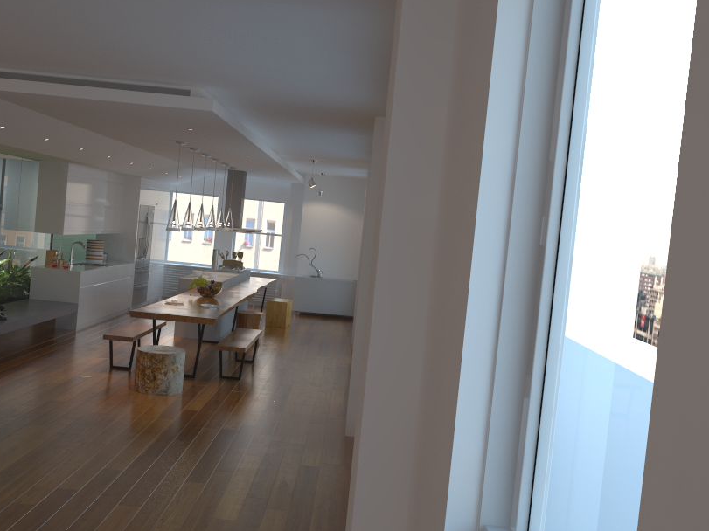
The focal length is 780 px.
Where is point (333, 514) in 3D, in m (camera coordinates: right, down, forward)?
(-0.13, 1.53, 4.78)

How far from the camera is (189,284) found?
10864mm

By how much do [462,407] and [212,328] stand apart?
9.97 metres

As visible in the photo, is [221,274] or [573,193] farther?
[221,274]

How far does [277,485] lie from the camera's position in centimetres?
522

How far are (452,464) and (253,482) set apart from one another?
428cm

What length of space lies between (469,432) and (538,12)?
0.64m

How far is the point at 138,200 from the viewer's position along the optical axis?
13.1 metres

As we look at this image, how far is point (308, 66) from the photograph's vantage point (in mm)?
4653

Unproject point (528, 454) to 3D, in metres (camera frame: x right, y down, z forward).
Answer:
(0.26, 0.28, 1.15)

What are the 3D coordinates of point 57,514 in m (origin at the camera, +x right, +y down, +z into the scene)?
(-1.67, 1.41, 4.40)

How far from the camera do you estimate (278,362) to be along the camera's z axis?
972 cm

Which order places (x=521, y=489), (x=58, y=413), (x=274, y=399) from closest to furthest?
(x=521, y=489) → (x=58, y=413) → (x=274, y=399)

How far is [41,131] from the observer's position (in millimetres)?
7767

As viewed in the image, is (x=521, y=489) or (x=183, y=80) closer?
(x=521, y=489)

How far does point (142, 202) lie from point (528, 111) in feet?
42.0

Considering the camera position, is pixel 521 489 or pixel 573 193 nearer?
pixel 573 193

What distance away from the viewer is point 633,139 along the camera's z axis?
85 centimetres

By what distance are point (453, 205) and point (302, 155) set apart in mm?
9690

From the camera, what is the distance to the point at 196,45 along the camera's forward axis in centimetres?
437

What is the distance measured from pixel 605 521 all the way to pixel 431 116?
113 cm

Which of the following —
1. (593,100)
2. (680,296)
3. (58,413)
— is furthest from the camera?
(58,413)

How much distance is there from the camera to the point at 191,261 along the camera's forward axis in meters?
15.8
